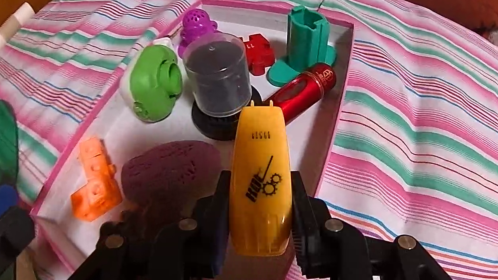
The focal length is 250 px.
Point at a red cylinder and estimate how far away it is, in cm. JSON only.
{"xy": [314, 82], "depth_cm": 18.3}
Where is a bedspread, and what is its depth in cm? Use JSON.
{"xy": [453, 148], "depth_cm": 16.9}
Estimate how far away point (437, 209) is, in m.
0.14
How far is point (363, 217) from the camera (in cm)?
14.6
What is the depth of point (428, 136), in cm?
18.4
